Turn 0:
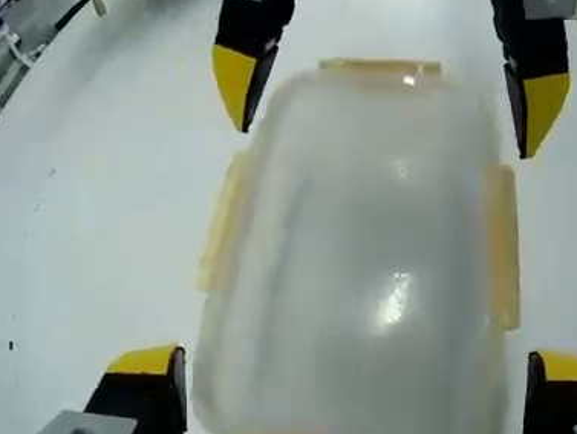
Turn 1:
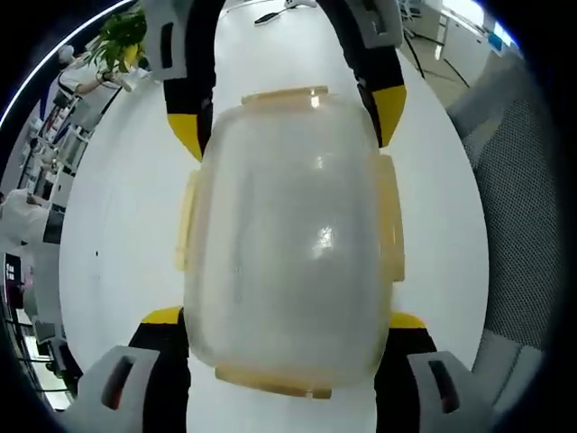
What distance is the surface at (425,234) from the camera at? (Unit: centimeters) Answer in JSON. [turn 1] {"answer_cm": 13.7}
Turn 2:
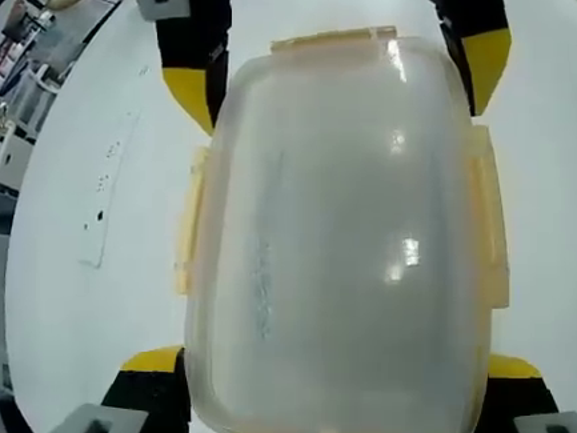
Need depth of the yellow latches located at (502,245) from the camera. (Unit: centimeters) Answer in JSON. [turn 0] {"answer_cm": 15.9}
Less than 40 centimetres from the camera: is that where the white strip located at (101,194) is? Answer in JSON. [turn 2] {"answer": true}
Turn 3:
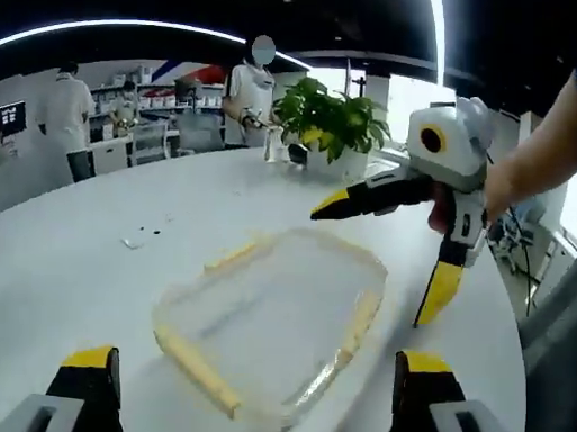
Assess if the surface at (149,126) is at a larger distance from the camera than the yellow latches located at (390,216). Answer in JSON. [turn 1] {"answer": true}
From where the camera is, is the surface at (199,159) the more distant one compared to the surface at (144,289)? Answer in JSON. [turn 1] {"answer": false}
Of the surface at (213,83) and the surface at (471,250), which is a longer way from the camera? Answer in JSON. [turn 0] {"answer": "surface at (213,83)"}
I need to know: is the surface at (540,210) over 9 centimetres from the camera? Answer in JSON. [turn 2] {"answer": true}
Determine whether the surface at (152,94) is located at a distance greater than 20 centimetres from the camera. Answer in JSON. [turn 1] {"answer": true}
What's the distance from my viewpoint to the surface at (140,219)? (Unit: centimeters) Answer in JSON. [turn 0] {"answer_cm": 24.7}
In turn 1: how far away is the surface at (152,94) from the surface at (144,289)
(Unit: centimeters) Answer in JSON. {"answer_cm": 49.8}
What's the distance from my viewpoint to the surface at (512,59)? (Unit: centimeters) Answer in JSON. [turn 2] {"answer_cm": 14.7}
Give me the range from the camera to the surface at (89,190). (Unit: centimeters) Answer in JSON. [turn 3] {"answer_cm": 53.5}
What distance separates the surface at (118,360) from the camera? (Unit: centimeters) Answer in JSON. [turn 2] {"answer_cm": 21.0}
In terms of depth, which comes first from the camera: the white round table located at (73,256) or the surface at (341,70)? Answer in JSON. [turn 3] {"answer": "white round table located at (73,256)"}
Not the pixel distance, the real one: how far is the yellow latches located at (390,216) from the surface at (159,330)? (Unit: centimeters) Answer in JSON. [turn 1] {"answer_cm": 12.1}
